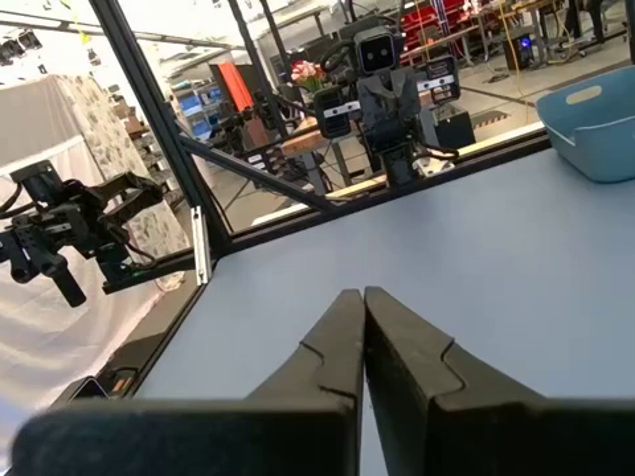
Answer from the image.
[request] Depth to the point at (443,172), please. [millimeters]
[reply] Estimated at 713 mm.
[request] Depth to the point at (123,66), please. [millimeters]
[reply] Estimated at 712 mm.
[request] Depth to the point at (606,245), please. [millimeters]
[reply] Estimated at 407 mm.
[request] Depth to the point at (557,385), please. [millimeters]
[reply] Estimated at 287 mm.
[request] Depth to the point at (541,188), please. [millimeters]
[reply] Estimated at 566 mm.
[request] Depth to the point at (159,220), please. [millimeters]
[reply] Estimated at 3703 mm.
